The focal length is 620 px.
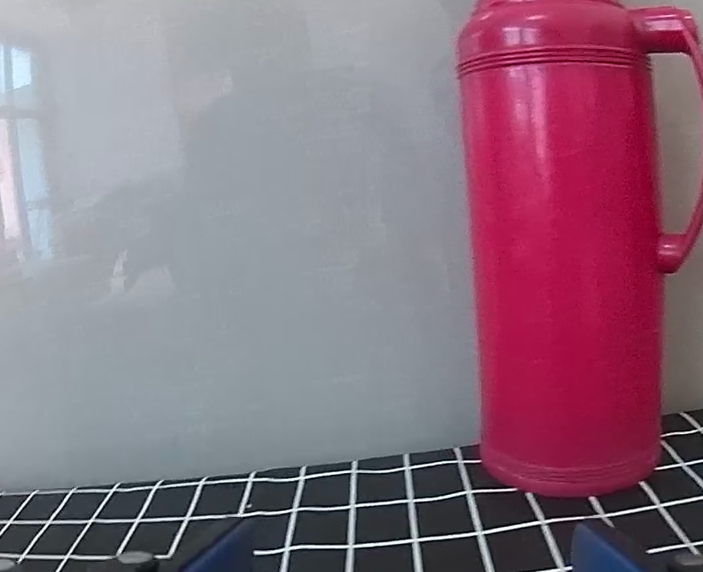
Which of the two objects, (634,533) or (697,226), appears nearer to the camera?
(634,533)

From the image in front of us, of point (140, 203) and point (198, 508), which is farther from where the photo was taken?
point (140, 203)

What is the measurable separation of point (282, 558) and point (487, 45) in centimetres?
32.8

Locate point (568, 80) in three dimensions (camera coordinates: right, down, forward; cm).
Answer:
(12.1, -12.2, 33.6)

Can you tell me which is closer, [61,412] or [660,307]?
[660,307]

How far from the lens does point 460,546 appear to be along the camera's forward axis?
333 millimetres

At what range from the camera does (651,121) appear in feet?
1.140

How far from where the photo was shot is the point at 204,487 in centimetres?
44.1

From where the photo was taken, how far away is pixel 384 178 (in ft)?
1.511

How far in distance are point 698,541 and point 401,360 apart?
0.256 m

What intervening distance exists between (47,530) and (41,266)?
207 mm

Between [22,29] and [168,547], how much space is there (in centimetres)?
42.1

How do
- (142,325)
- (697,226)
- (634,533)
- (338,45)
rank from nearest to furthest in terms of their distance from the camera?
(634,533) → (697,226) → (338,45) → (142,325)

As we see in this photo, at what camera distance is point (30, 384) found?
48.7cm

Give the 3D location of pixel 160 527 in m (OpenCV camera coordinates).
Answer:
(-0.133, 0.159, 0.392)

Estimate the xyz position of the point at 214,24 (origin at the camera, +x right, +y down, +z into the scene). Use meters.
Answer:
(-0.106, -0.200, 0.444)

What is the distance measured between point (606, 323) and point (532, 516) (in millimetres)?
126

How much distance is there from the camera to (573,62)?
332mm

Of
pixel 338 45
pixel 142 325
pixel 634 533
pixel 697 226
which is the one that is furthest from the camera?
pixel 142 325

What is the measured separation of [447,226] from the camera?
0.464 meters

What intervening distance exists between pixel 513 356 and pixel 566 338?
3.8 centimetres

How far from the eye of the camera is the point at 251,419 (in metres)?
0.487

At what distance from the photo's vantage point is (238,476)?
453 mm
